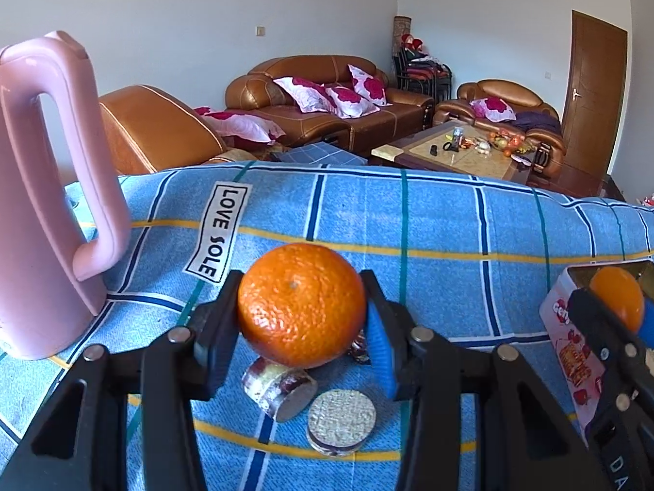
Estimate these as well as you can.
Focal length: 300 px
Would the orange at (302, 298) make it through a 80 millimeters-wide passage? (yes/no)
yes
Where along the depth axis is the blue checked cloth at (472, 252), counting from the camera? (in millimeters)
227 millimeters
